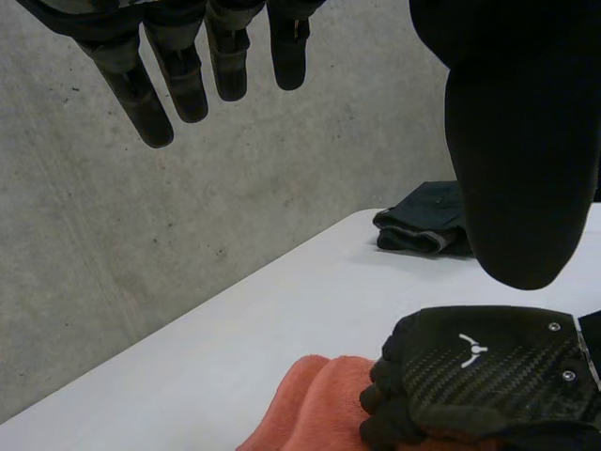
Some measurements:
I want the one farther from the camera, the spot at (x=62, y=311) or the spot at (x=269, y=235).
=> the spot at (x=269, y=235)
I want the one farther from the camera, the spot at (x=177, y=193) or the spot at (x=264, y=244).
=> the spot at (x=264, y=244)
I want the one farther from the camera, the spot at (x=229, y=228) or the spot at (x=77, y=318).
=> the spot at (x=229, y=228)
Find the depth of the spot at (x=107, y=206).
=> 61.2 centimeters
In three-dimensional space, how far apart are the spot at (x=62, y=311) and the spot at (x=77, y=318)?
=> 2.5 centimeters
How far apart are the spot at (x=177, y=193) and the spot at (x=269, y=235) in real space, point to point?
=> 23.3 centimeters
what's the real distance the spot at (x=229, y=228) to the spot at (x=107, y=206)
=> 23.6 centimeters
